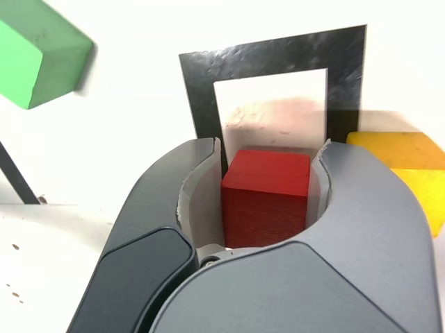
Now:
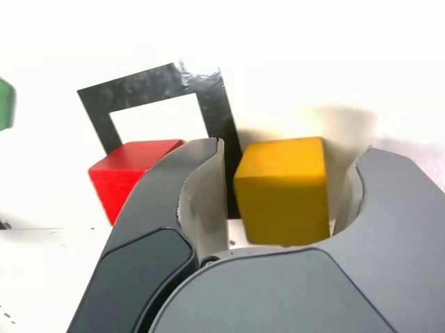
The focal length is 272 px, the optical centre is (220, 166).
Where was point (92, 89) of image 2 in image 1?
[198, 55]
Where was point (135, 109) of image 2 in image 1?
[246, 80]
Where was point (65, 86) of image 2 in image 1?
[165, 47]
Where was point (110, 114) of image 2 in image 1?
[215, 83]
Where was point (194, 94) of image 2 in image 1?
[325, 70]
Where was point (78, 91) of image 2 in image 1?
[180, 56]
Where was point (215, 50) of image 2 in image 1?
[363, 24]
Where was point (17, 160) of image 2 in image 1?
[76, 128]
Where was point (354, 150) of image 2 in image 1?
out of view
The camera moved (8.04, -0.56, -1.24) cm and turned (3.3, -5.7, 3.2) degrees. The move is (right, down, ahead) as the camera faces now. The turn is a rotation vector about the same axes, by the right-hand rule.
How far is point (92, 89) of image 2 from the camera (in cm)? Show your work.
Same point in image 1: (198, 55)
Lens distortion: small
Without the rotation = (198, 55) rotated by (-3.3, 5.7, -3.2) degrees = (220, 74)
Disparity in x = 220 − 92 = 128 px
Pixels from centre = 220 − 220 = 0 px
Depth = (focal length × move right − pixels from centre × move ahead) / disparity = (272 × 8.04 − 0 × (-1.24)) / 128 = (2186.88 − 0) / 128 = 2186.88 / 128 = 17.1 cm
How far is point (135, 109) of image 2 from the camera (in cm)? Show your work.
Same point in image 1: (246, 80)
Lens distortion: small
Without the rotation = (246, 80) rotated by (-3.3, 5.7, -3.2) degrees = (269, 94)
Disparity in x = 269 − 135 = 134 px
Pixels from centre = 269 − 220 = 49 px
Depth = (focal length × move right − pixels from centre × move ahead) / disparity = (272 × 8.04 − 49 × (-1.24)) / 134 = (2186.88 − (-60.76)) / 134 = 2247.64 / 134 = 16.8 cm
